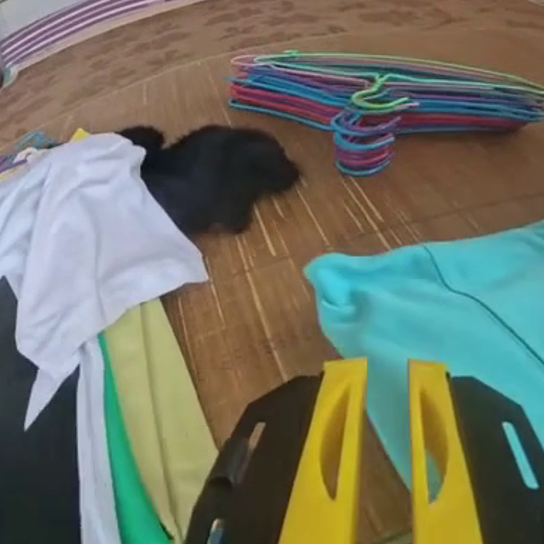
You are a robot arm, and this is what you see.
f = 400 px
Find the distance between point [455, 24] and the camera.
Options: 38.2 inches | 23.5 inches

38.2 inches

Which is more close to camera, point [468, 140] or point [285, 458]?
Options: point [285, 458] | point [468, 140]

point [285, 458]

Is point [410, 227] less than 25 inches from the camera?
Options: No | Yes

Yes

